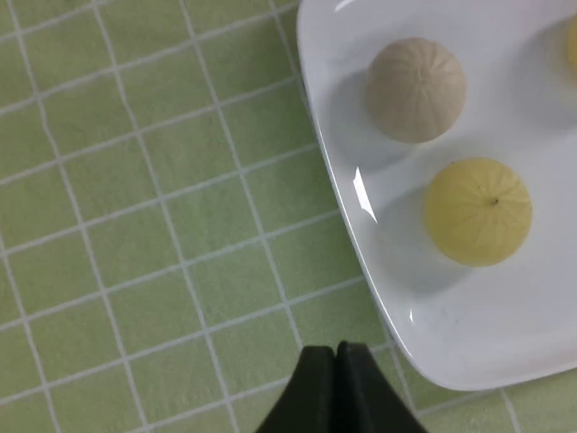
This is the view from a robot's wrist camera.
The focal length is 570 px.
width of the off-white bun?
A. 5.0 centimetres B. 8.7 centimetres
A

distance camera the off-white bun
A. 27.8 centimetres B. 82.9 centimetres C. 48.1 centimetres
A

